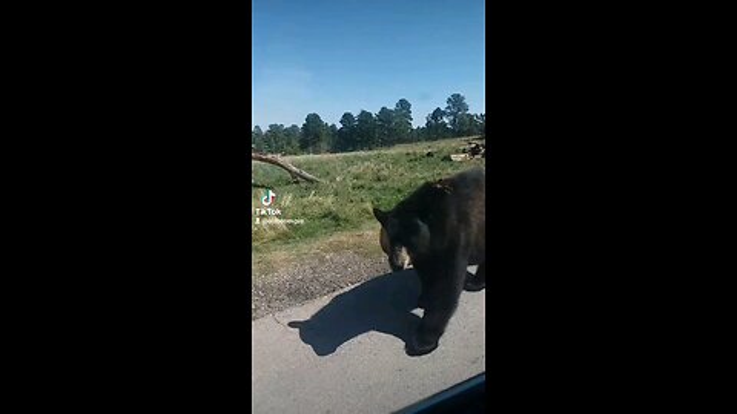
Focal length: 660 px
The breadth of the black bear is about 0.51 m.
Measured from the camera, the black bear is 3.34 m away.
